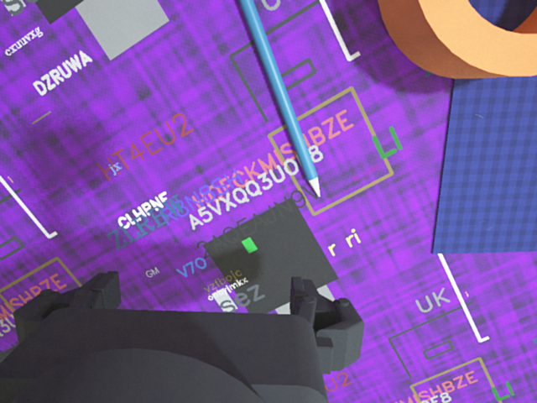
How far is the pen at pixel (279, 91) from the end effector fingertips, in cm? roughly 11.6 cm
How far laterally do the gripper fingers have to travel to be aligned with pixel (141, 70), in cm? left: 4.2 cm
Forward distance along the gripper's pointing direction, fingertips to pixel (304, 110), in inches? roughly 2.3 in
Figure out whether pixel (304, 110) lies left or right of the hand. right
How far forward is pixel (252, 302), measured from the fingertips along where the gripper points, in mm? roughly 65 mm
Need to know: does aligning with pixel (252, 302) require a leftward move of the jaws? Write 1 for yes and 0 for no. 0
